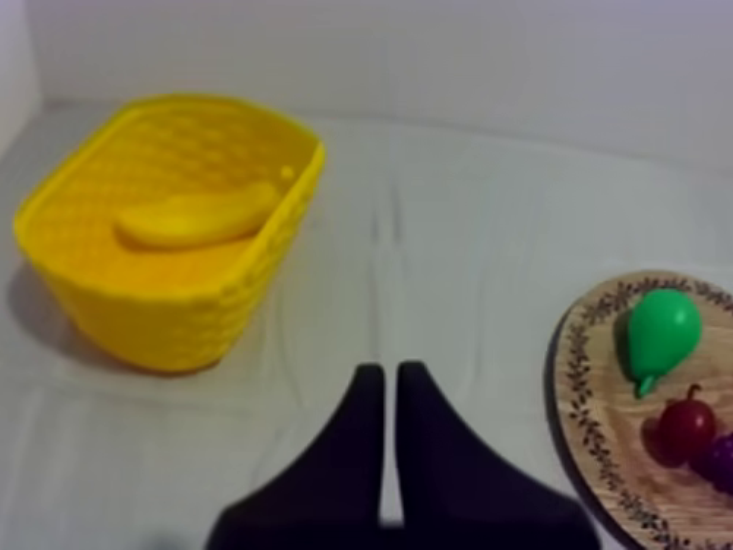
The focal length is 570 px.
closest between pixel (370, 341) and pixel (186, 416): Pixel (186, 416).
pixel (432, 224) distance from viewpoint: 57.5cm.
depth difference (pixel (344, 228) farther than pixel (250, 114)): 8.6cm.
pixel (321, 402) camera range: 42.3cm.
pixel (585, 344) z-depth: 47.4cm.
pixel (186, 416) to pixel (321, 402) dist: 10.3cm.
